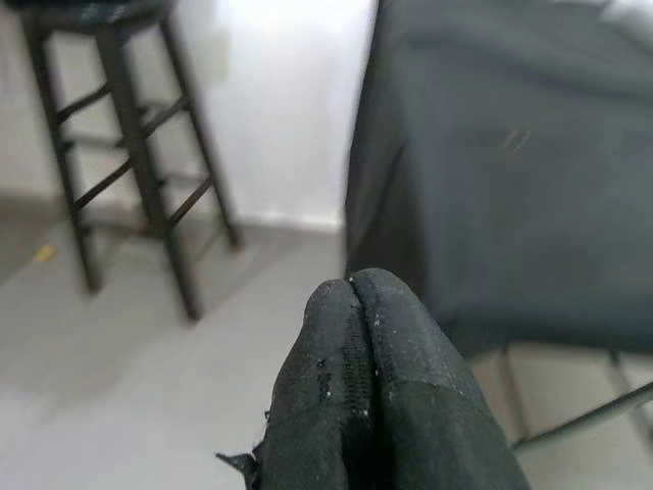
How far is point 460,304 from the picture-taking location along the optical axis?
7.67 inches

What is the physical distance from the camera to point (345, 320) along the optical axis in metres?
0.07

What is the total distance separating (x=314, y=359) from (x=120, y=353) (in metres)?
0.98

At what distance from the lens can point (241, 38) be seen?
2.797 ft

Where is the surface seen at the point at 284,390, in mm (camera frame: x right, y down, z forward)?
(-7, 23, 65)

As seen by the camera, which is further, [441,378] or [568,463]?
[568,463]

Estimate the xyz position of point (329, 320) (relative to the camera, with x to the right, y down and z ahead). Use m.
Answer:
(0.000, 0.014, 0.074)

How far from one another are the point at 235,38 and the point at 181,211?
38.9 centimetres

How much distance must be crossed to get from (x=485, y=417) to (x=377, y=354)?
0.02 metres

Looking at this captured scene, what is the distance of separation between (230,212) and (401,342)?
1047 mm

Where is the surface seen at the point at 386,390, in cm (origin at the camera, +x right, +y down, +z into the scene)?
(0.8, 2.1, 6.0)

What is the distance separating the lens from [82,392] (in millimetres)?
844

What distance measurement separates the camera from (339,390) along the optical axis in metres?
0.06

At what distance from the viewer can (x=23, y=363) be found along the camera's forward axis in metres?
0.88

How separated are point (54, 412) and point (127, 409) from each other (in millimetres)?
139

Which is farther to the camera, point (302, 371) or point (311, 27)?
point (311, 27)

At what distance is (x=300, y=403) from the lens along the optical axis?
0.06 m

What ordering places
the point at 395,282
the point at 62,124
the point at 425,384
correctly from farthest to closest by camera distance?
the point at 62,124 > the point at 395,282 > the point at 425,384

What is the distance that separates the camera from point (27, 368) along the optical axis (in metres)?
0.87

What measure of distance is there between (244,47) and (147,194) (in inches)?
14.38

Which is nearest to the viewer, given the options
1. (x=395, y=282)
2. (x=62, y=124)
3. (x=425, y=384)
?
(x=425, y=384)

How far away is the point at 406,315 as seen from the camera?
7.2cm
